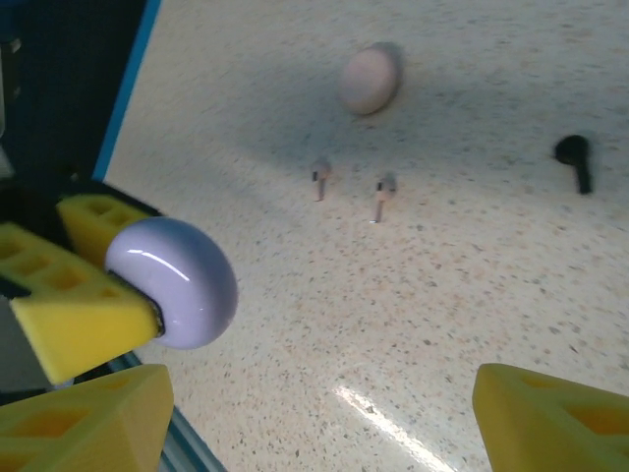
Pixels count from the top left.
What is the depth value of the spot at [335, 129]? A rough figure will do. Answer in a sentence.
It's 317 mm away.

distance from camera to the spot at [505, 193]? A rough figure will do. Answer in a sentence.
The spot at [505, 193] sits about 227 mm away.

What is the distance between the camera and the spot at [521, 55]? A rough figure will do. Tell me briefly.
Roughly 234 mm.

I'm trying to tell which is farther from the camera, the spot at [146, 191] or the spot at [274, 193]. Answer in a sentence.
I think the spot at [146, 191].

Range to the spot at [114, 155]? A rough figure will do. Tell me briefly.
About 586 mm from the camera.

